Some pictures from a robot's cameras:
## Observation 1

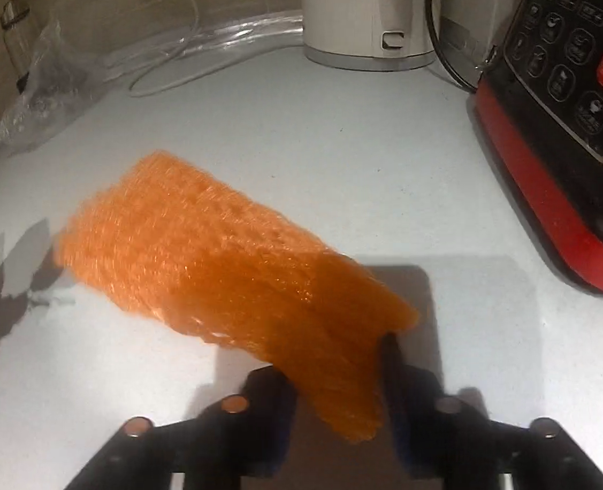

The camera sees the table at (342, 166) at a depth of 0.195 meters.
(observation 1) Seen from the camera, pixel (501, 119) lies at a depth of 0.165 meters.
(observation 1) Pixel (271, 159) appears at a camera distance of 0.207 meters.
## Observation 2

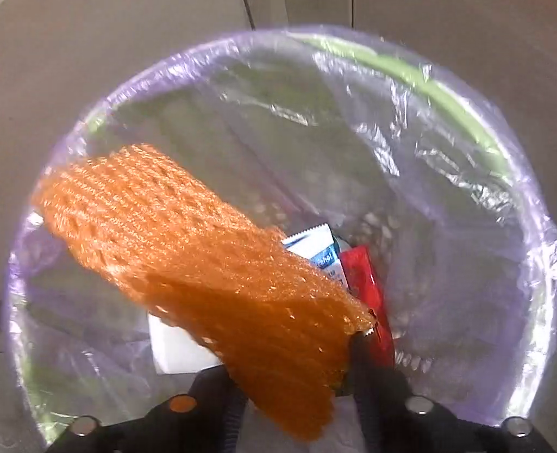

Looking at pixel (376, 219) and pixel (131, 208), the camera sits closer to pixel (131, 208).
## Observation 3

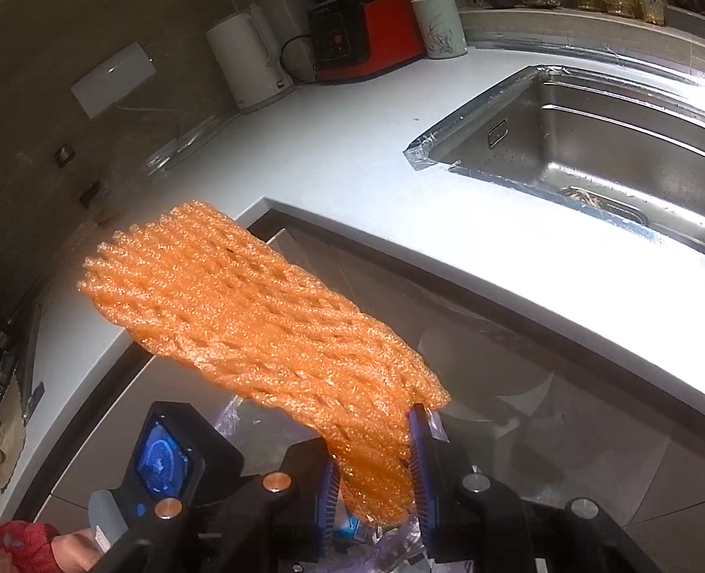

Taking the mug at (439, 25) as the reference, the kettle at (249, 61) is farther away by 0.134 meters.
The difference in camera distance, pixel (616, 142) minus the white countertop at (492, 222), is 0.201 meters.
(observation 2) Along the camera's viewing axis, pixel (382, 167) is 0.144 meters out.
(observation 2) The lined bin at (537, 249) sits 0.101 meters from the camera.
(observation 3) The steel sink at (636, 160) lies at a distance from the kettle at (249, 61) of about 0.791 meters.
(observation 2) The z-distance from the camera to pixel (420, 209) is 0.147 meters.
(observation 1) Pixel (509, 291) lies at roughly 0.130 meters from the camera.
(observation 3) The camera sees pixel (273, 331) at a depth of 0.104 meters.
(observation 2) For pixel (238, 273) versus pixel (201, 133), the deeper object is pixel (201, 133).
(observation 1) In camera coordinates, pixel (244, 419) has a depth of 0.074 meters.
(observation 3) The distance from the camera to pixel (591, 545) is 0.042 meters.
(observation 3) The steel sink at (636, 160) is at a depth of 0.418 meters.
